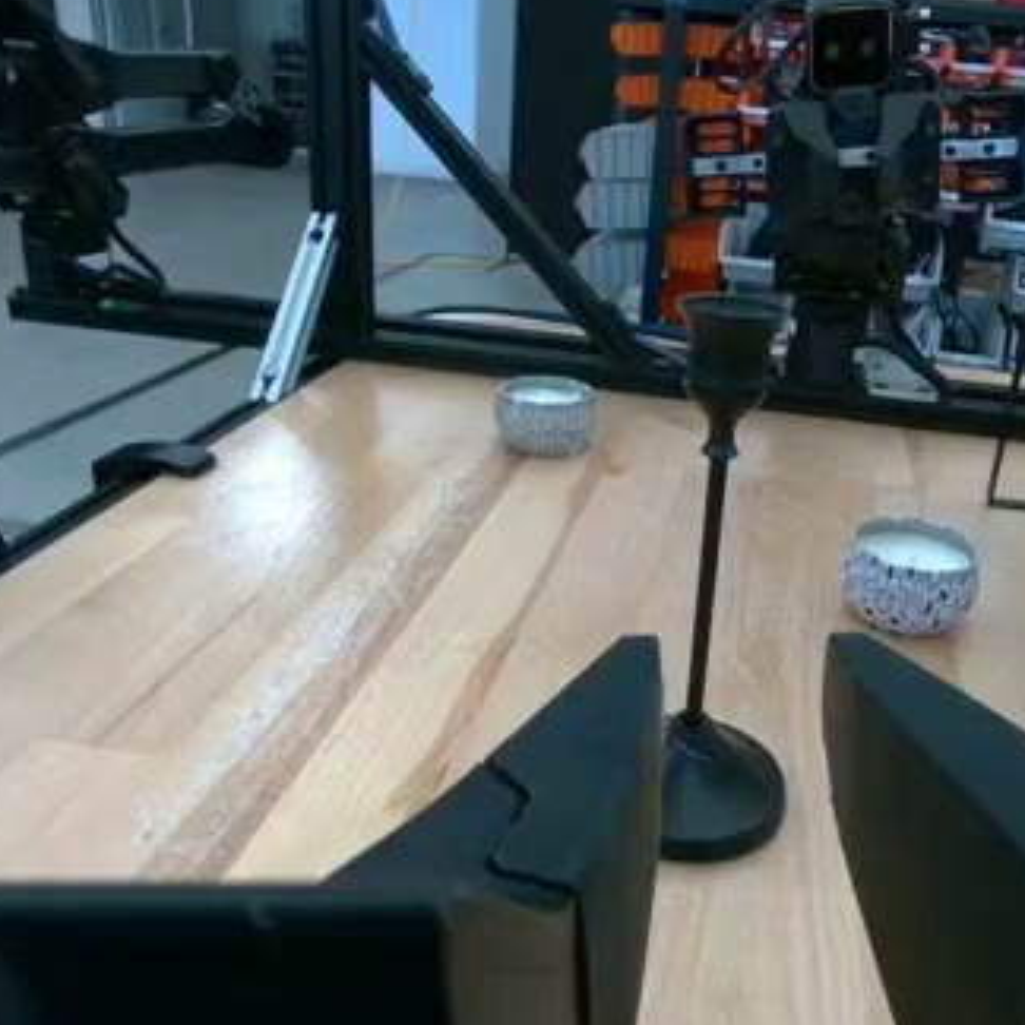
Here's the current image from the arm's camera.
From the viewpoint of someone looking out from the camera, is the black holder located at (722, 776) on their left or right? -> right
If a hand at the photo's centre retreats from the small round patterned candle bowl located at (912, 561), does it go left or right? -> left
